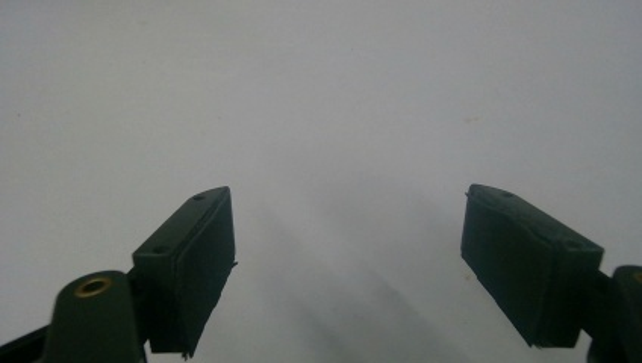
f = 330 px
Report the depth value at the point at (55, 223). In cm, please. -> 15.6 centimeters
I want the one farther from the camera, the point at (37, 217) or the point at (193, 268). -> the point at (37, 217)
Is it the point at (358, 313) or the point at (459, 204) that's farther from the camera? -> the point at (459, 204)
